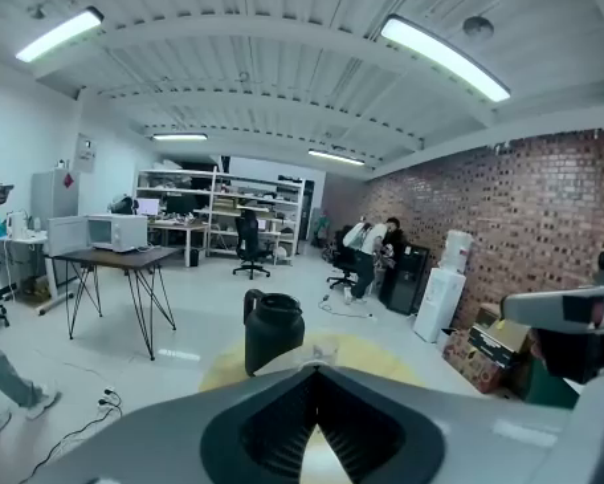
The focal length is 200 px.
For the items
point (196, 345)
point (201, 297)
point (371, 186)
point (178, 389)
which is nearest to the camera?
point (178, 389)

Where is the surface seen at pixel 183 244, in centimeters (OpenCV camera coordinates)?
(-280.8, -0.1, 446.8)

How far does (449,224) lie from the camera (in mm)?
2318

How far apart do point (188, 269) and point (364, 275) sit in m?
2.920

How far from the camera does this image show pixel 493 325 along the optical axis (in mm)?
1168

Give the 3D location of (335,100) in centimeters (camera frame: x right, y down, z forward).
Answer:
(45.6, -214.1, 272.6)

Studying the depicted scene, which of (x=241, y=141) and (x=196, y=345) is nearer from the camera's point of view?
(x=196, y=345)

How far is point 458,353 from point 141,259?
2.767 m

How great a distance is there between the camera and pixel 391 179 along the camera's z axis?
13.139ft

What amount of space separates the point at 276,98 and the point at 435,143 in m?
2.643

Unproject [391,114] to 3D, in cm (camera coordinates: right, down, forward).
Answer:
(131.8, -201.8, 272.7)

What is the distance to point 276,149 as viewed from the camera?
4848mm

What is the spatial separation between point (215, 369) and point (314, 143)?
198.56 inches

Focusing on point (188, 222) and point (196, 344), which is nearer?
point (196, 344)

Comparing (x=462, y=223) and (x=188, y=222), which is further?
(x=188, y=222)

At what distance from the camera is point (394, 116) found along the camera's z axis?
2738 mm

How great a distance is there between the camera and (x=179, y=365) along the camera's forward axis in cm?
117.4

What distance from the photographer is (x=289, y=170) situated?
20.354 feet

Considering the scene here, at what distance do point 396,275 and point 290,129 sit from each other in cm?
362.2

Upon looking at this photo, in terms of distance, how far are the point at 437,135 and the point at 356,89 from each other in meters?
1.543

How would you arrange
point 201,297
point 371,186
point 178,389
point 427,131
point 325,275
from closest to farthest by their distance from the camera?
point 178,389 → point 201,297 → point 427,131 → point 325,275 → point 371,186

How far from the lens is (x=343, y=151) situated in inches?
186.16

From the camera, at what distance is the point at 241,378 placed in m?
0.399
